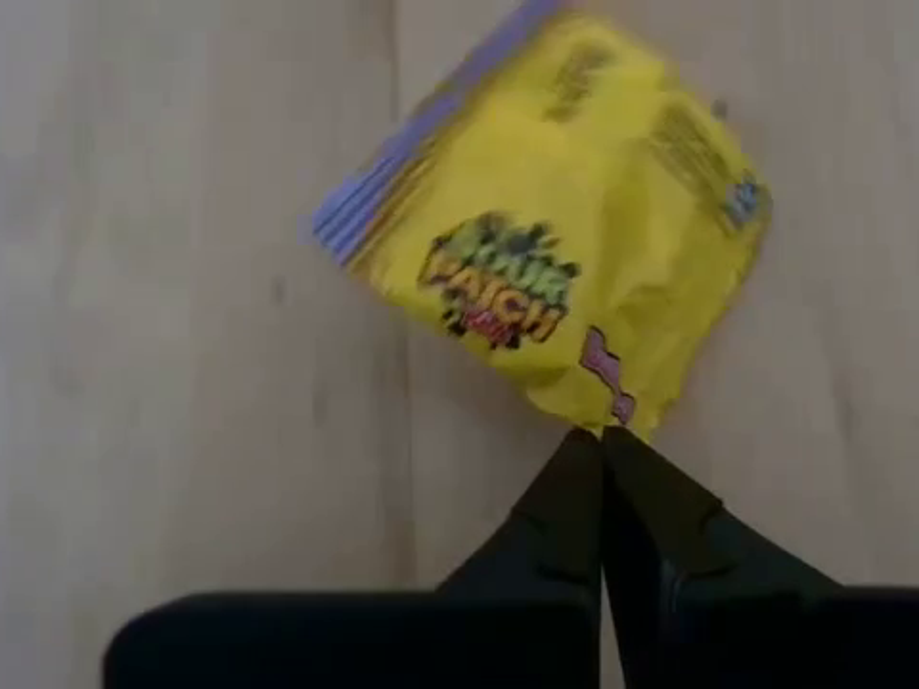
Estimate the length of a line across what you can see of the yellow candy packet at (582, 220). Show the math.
True span ≈ 7.0 cm
Endpoints: (421, 106), (716, 316)
Span in pixels = √((716 − 421)² + (316 − 106)²) = 362 px
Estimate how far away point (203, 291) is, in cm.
12.6
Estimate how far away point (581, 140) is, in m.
0.11
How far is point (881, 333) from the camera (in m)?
0.14
